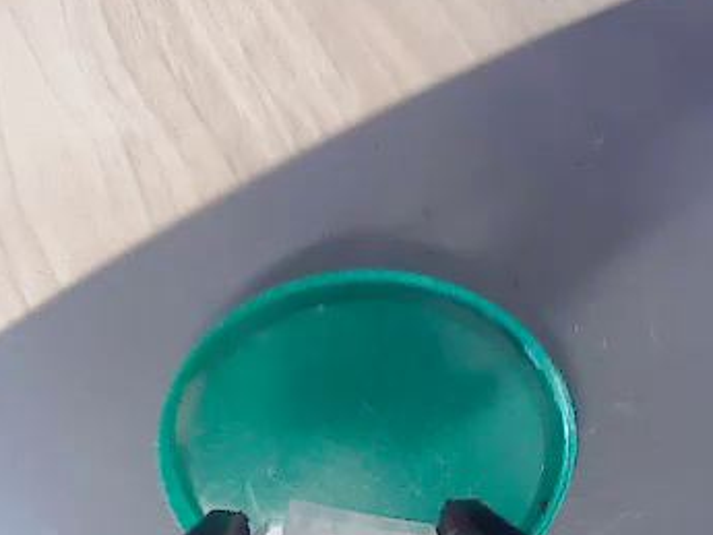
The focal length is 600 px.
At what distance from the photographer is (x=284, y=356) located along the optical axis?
4.46 inches

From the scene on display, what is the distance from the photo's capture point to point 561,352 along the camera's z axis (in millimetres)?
117

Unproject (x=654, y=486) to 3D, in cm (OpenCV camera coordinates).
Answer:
(7.8, 6.1, 12.0)

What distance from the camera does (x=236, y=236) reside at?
114mm

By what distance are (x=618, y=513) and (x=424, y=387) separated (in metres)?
0.069

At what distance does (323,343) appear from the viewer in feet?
0.372

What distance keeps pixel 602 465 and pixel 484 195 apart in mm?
72

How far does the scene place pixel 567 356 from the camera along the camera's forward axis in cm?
11.7

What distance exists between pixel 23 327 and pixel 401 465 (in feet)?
0.301

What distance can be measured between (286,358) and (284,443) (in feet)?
0.061

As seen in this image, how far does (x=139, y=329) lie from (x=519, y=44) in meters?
0.100

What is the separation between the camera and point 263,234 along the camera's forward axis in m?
0.114

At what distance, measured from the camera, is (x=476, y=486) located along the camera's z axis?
11.6cm

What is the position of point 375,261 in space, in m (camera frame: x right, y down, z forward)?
(0.004, -0.001, 0.115)

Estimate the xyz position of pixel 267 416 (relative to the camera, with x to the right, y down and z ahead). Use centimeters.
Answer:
(-1.8, 3.0, 11.4)

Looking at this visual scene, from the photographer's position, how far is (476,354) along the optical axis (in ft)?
0.372

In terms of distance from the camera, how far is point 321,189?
0.374 feet

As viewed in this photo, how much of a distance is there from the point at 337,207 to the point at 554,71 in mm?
55
